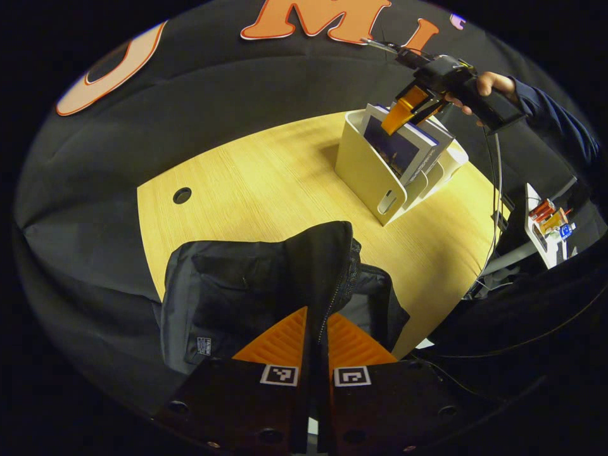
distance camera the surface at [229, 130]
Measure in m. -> It's 0.525 meters away.
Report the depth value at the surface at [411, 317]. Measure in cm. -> It's 36.0 centimeters away.
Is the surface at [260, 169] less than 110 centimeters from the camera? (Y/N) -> Y
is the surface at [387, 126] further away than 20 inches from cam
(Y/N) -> N
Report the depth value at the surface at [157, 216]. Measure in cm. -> I'd estimate 44.9 centimeters.
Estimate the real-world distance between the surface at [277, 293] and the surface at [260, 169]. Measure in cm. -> Around 37.7 centimeters, point to point.
